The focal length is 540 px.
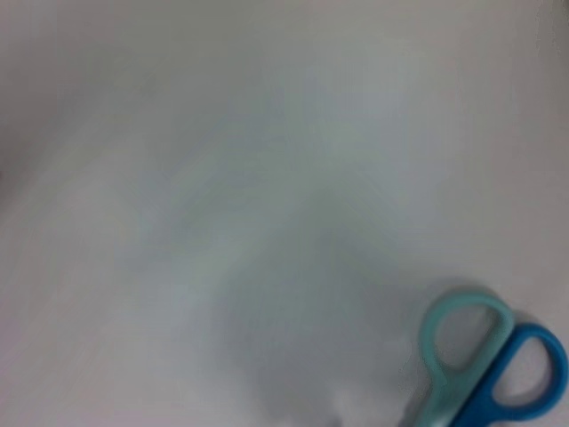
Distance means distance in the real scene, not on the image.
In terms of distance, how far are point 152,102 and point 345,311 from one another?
0.105 metres

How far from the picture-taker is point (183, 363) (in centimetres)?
19.8

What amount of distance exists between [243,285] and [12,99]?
112mm

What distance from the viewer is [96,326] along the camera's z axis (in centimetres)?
20.1

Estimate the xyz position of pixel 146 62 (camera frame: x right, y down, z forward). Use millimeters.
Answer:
(-54, -57, 202)

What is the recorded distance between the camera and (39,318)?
0.664 feet

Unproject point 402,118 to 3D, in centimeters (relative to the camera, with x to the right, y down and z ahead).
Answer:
(4.0, -3.5, 19.4)

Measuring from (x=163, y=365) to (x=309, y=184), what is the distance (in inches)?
3.36

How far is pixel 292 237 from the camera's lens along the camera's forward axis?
19.6cm

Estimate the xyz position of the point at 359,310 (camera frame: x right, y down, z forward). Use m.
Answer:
(0.025, 0.034, 0.193)

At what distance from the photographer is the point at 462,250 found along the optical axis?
192mm

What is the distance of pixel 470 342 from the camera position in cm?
19.2

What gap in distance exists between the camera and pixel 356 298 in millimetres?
194

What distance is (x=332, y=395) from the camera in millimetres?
194

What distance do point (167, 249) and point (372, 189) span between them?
78 millimetres

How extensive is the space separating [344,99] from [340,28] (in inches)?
1.00

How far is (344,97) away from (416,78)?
2.6 centimetres

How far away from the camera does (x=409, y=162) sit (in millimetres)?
194
